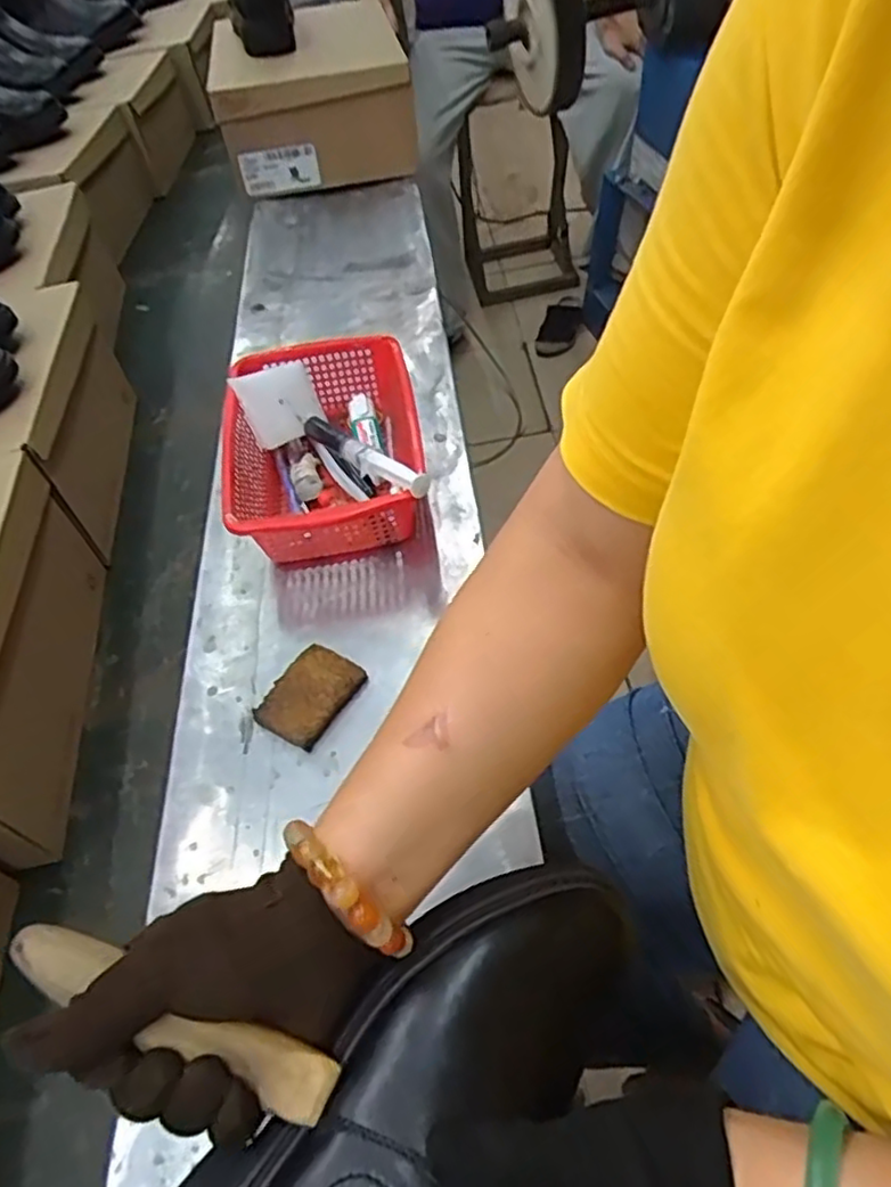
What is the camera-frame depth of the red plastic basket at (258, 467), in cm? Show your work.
Opposite edges: (326, 339), (324, 561)
True size across the view ≈ 18.3 cm
Apparent size = √((326 − 324)² + (561 − 339)²) = 222 px
Focal length ≈ 740 px
Distance = focal length × true size / apparent size = 740 × 18.3 / 222 = 61.0 cm
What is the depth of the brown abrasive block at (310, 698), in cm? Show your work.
Opposite edges: (340, 655), (274, 735)
True size across the view ≈ 7.0 cm
Apparent size = √((340 − 274)² + (735 − 655)²) = 104 px
Distance = focal length × true size / apparent size = 740 × 7.0 / 104 = 49.8 cm
